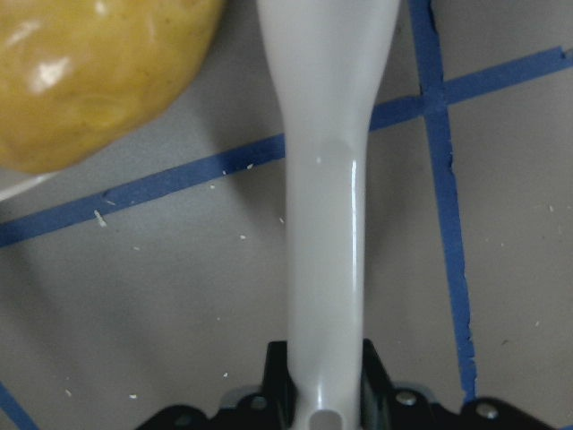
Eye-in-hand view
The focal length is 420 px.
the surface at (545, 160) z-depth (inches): 7
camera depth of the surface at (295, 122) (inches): 5
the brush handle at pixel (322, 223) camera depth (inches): 5
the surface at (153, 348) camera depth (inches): 8
